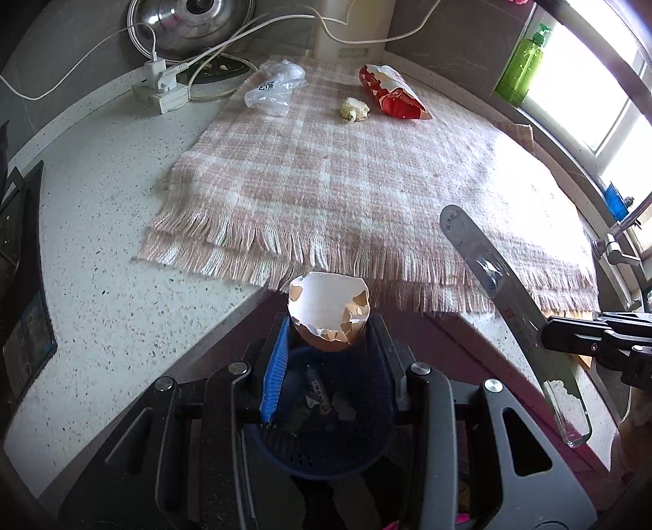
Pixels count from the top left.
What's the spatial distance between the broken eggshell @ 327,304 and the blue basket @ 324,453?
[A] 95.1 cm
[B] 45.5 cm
B
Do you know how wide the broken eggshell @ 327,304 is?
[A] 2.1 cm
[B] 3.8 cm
B
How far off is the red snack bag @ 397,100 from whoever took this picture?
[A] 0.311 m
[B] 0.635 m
A
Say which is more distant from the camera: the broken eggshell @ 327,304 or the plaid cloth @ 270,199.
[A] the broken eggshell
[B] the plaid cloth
B
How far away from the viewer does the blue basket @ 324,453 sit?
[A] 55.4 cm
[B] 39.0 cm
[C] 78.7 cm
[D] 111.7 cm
B
